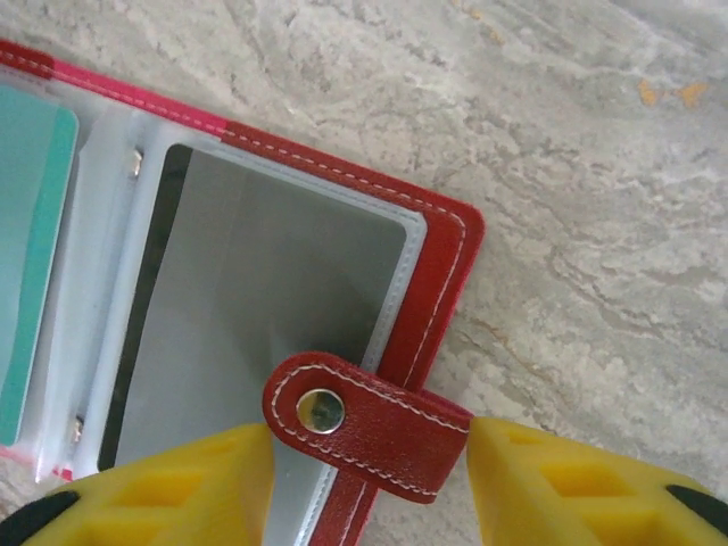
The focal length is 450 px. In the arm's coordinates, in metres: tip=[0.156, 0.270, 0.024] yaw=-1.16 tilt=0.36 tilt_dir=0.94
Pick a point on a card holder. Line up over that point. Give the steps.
Card holder: at (225, 249)
Going straight down, the gripper lands at: (370, 441)
Offset right in the picture ≈ -0.034 m
Offset up in the picture ≈ 0.040 m
Picture right, in the arm's axes = (cos(yaw), sin(yaw)) = (cos(-1.16), sin(-1.16)) = (0.399, -0.917)
Picture up, in the arm's axes = (-sin(yaw), cos(yaw)) = (0.917, 0.399)
Move = offset right * picture right + offset up * picture up = -0.034 * (0.399, -0.917) + 0.040 * (0.917, 0.399) = (0.023, 0.047) m
Goal = tip + move = (0.156, 0.270) + (0.023, 0.047) = (0.179, 0.317) m
Distance to move = sqrt(0.023^2 + 0.047^2) = 0.052 m
Lined up before the move (within 0.02 m)? 0.052 >= 0.02, so no
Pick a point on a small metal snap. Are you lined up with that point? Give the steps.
Small metal snap: at (320, 408)
Going straight down, the gripper lands at: (370, 441)
Offset right in the picture ≈ -0.010 m
Offset up in the picture ≈ 0.008 m
Picture right, in the arm's axes = (cos(yaw), sin(yaw)) = (cos(-1.16), sin(-1.16)) = (0.399, -0.917)
Picture up, in the arm's axes = (-sin(yaw), cos(yaw)) = (0.917, 0.399)
Move = offset right * picture right + offset up * picture up = -0.010 * (0.399, -0.917) + 0.008 * (0.917, 0.399) = (0.003, 0.012) m
Goal = tip + move = (0.156, 0.270) + (0.003, 0.012) = (0.159, 0.282) m
Distance to move = sqrt(0.003^2 + 0.012^2) = 0.012 m
Lined up (within 0.02 m)? 0.012 < 0.02, so yes
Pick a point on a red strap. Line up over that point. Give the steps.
Red strap: at (400, 438)
Going straight down, the gripper lands at: (370, 441)
Offset right in the picture ≈ 0.007 m
Offset up in the picture ≈ 0.001 m
Picture right, in the arm's axes = (cos(yaw), sin(yaw)) = (cos(-1.16), sin(-1.16)) = (0.399, -0.917)
Picture up, in the arm's axes = (-sin(yaw), cos(yaw)) = (0.917, 0.399)
Move = offset right * picture right + offset up * picture up = 0.007 * (0.399, -0.917) + 0.001 * (0.917, 0.399) = (0.004, -0.006) m
Goal = tip + move = (0.156, 0.270) + (0.004, -0.006) = (0.160, 0.264) m
Distance to move = sqrt(0.004^2 + (-0.006)^2) = 0.007 m
Lined up before the move (within 0.02 m)? 0.007 < 0.02, so yes
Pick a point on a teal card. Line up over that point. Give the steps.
Teal card: at (39, 130)
Going straight down, the gripper lands at: (370, 441)
Offset right in the picture ≈ -0.074 m
Offset up in the picture ≈ 0.068 m
Picture right, in the arm's axes = (cos(yaw), sin(yaw)) = (cos(-1.16), sin(-1.16)) = (0.399, -0.917)
Picture up, in the arm's axes = (-sin(yaw), cos(yaw)) = (0.917, 0.399)
Move = offset right * picture right + offset up * picture up = -0.074 * (0.399, -0.917) + 0.068 * (0.917, 0.399) = (0.033, 0.095) m
Goal = tip + move = (0.156, 0.270) + (0.033, 0.095) = (0.189, 0.365) m
Distance to move = sqrt(0.033^2 + 0.095^2) = 0.101 m
Lined up before the move (within 0.02 m)? 0.101 >= 0.02, so no
